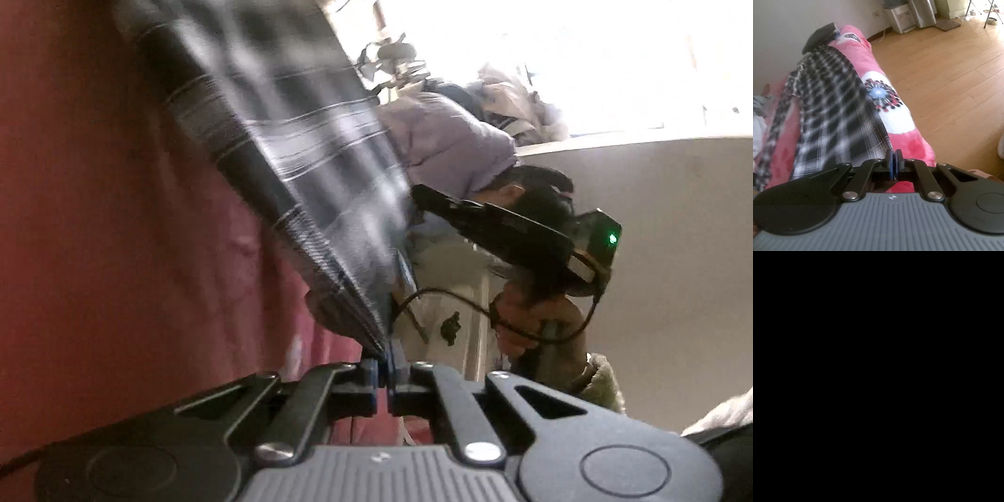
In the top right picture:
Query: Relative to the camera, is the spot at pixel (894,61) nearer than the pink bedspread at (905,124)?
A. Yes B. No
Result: B
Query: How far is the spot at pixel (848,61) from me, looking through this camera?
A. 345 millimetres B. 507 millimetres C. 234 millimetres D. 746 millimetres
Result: B
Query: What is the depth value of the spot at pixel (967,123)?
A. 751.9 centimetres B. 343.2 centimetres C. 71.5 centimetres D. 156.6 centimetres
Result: C
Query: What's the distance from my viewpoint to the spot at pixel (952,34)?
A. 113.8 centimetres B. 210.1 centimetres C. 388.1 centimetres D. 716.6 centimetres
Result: A
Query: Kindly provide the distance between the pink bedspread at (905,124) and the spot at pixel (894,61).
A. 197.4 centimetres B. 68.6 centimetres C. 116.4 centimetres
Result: C
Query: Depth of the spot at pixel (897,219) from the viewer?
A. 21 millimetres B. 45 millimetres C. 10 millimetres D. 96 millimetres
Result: B
